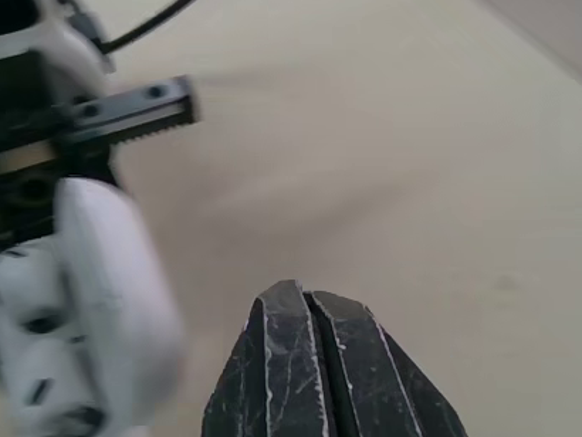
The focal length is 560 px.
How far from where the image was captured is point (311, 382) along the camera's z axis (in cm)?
6.7

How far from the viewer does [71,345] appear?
4.24 inches

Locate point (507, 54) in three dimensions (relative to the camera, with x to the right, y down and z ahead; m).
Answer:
(0.119, -0.090, 0.313)

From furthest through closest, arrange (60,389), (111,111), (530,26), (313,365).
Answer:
(530,26) → (111,111) → (60,389) → (313,365)

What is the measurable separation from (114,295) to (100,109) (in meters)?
0.08

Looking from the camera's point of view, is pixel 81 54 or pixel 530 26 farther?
pixel 530 26

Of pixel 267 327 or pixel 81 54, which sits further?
pixel 81 54

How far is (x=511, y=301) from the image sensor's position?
22.8cm

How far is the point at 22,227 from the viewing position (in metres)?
0.16

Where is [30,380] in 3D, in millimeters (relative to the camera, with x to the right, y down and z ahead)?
(-51, 32, 105)

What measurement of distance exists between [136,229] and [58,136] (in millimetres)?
60

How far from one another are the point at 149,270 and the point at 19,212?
0.253 ft

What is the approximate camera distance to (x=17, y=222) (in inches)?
6.16

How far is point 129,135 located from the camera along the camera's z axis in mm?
164

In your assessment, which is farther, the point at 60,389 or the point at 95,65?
the point at 95,65

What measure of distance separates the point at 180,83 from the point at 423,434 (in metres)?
0.14

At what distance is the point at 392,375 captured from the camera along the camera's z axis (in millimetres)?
70

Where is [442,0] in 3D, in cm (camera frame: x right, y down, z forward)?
(9.0, -13.0, 34.0)

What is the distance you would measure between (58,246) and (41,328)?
0.058 feet

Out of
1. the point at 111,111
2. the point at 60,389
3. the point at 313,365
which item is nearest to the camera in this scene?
the point at 313,365

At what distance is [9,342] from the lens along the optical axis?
0.11 m

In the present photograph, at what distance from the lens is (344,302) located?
8.4cm

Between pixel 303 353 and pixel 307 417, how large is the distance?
11mm
